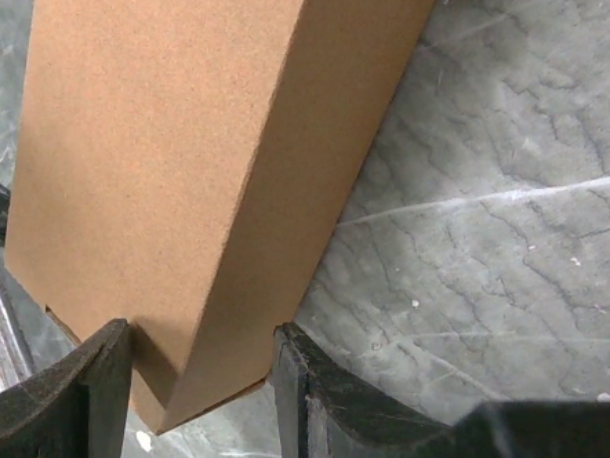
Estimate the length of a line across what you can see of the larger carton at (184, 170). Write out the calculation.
True size ~ 10.2 cm
Edge pixels: (20, 151), (347, 189)
Size in pixels = sqrt((347 - 20)**2 + (189 - 151)**2) = 329 px
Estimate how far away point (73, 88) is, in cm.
14.8
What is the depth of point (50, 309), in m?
0.180
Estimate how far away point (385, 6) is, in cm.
11.6
